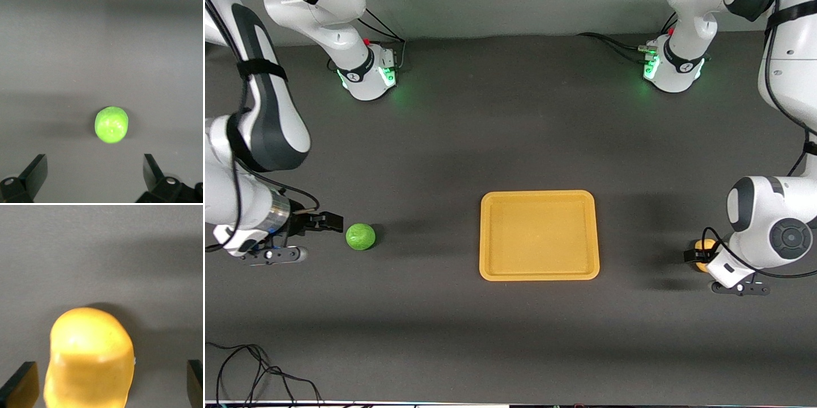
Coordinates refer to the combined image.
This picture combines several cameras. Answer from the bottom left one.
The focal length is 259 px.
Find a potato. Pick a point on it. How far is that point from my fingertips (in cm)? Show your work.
Where the fingertips would meet: at (113, 377), depth ≈ 16.4 cm
Potato: at (88, 371), depth ≈ 17.2 cm
Forward = object depth - fingertip depth = 17.2 - 16.4 = 0.8 cm
Right of the fingertips ≈ -1.7 cm
Down from the fingertips ≈ -0.2 cm
Distance = √(forward² + right² + down²) = √(0.8² + (-1.7)² + (-0.2)²) = 1.9 cm
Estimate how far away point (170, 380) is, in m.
0.219
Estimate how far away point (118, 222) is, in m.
0.191
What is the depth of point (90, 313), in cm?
18.2
